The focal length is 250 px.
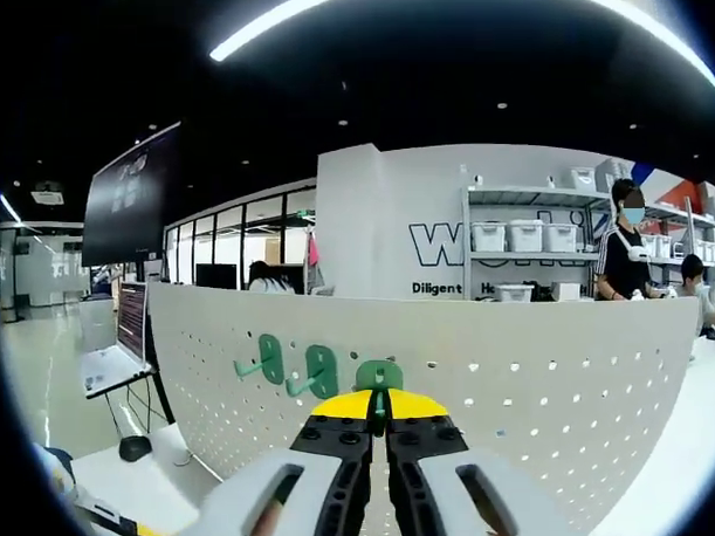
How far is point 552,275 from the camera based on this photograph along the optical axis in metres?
1.950

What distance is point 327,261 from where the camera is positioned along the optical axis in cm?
283.1

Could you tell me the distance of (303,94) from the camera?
2.003 metres

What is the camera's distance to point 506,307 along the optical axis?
121 mm

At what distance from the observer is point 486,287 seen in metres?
2.236

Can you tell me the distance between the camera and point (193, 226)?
4801mm

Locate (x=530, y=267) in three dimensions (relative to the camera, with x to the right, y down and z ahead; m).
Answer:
(1.730, -0.018, 2.051)

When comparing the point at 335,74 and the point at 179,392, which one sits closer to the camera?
the point at 179,392

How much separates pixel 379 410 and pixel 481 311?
78 mm

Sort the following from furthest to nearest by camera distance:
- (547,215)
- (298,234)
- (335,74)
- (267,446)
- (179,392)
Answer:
1. (298,234)
2. (547,215)
3. (335,74)
4. (179,392)
5. (267,446)

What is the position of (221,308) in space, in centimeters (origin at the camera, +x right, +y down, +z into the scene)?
(-13.6, 3.9, 21.8)

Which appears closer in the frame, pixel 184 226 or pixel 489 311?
pixel 489 311

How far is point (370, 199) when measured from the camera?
265.5 centimetres

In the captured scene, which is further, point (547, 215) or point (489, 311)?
point (547, 215)

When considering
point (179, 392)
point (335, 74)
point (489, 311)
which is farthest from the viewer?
point (335, 74)

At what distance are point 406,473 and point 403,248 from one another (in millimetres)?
2660

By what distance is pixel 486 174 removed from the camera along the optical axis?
2.274 m

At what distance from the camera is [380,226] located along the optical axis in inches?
107.58

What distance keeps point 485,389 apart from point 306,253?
268.6cm

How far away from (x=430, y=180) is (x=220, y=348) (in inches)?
106.38

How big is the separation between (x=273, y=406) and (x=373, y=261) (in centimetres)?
252.5

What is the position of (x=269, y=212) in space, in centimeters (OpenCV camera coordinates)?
(-151.4, -95.5, 400.5)

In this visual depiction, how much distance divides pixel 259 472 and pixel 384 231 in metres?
2.740
